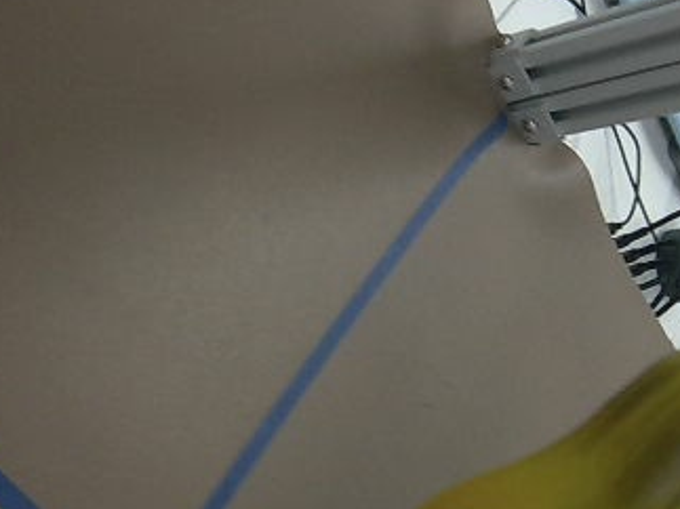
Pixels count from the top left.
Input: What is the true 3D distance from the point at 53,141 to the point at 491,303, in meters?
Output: approximately 0.287 meters
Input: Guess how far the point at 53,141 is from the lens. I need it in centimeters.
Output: approximately 40.9 centimeters
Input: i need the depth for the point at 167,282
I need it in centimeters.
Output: approximately 44.0 centimeters
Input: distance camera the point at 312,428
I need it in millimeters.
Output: approximately 489 millimeters
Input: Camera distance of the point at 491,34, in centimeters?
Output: approximately 60.5 centimeters
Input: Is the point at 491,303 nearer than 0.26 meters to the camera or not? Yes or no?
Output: no
